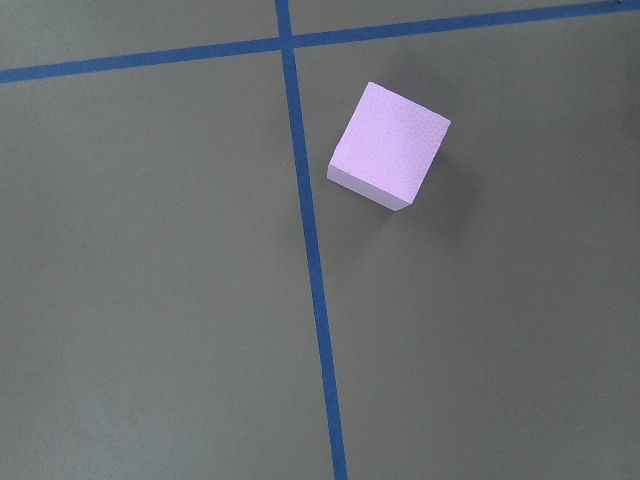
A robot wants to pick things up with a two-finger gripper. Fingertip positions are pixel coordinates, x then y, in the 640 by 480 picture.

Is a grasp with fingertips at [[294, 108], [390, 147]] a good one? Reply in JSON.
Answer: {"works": false, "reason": "finger_hits_object"}

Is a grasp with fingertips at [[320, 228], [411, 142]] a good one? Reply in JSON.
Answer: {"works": false, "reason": "finger_hits_object"}

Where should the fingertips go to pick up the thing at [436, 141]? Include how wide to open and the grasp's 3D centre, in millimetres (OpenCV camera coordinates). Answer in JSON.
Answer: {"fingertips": [[332, 126], [434, 177]], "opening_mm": 81, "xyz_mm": [45, -64, 330]}

